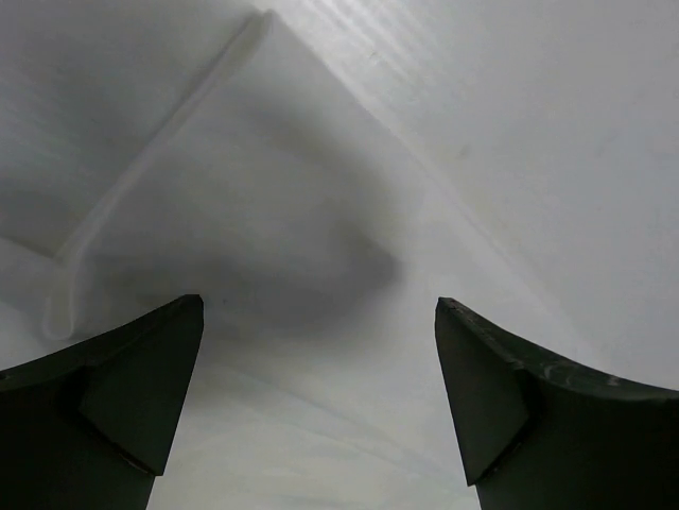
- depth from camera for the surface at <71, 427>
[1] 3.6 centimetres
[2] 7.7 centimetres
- [2] 7.7 centimetres
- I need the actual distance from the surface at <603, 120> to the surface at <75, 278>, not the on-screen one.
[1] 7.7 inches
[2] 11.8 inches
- [1] 7.7 inches
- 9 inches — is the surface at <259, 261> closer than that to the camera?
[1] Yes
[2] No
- [1] Yes
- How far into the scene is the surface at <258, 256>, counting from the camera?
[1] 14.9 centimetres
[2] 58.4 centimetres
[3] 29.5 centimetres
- [1] 14.9 centimetres
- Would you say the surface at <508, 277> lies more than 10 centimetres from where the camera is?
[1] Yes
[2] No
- [1] Yes
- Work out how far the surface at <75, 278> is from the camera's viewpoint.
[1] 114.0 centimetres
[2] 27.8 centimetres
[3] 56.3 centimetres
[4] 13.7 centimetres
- [4] 13.7 centimetres
